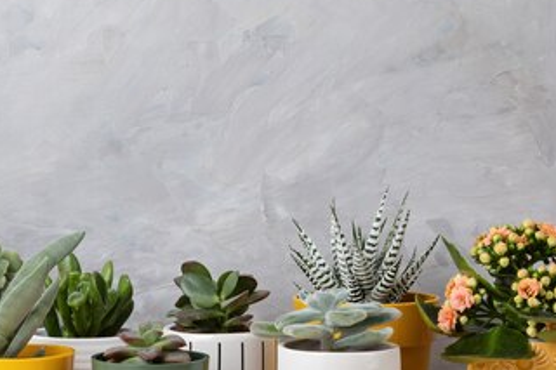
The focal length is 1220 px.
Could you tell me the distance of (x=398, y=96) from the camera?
58.0 inches

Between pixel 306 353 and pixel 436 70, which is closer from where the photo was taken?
pixel 306 353

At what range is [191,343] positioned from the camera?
1.27m

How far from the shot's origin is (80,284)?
133 centimetres

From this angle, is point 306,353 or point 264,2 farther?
point 264,2

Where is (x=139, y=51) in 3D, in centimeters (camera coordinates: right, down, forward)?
(-16, -16, 145)

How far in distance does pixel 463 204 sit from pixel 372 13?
0.25m

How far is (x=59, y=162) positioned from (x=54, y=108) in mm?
65

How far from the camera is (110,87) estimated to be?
1.45 meters

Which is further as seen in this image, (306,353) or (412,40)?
(412,40)

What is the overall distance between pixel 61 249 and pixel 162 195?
0.80 feet

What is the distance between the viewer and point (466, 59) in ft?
4.84

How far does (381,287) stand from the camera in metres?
1.34

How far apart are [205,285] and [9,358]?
0.22 metres

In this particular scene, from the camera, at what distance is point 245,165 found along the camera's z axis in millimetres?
1465

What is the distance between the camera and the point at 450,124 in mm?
1478

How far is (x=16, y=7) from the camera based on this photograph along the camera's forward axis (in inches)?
56.9

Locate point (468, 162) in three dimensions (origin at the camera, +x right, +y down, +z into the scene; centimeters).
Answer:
(23, -3, 148)

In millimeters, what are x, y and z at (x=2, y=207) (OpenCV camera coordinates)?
(-332, 27, 1454)

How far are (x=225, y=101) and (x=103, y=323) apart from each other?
312 millimetres

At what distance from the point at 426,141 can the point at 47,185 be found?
0.46m
